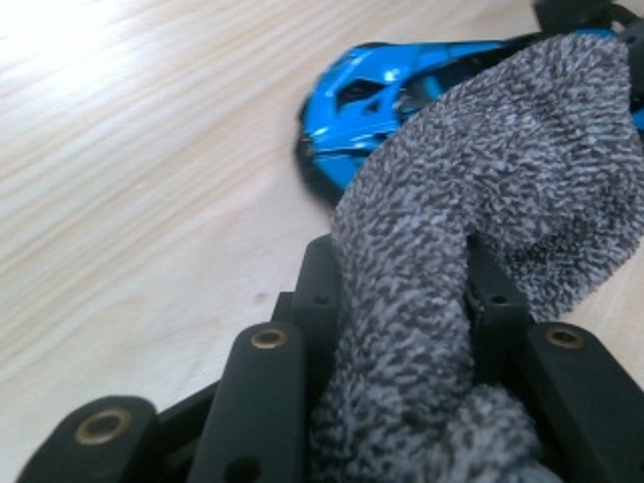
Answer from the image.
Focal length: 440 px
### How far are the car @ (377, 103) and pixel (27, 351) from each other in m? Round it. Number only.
0.13

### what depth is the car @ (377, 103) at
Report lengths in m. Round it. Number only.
0.15

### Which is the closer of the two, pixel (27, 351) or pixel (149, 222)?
pixel (27, 351)

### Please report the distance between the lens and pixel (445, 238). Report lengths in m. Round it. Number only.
0.07

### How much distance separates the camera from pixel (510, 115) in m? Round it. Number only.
0.08

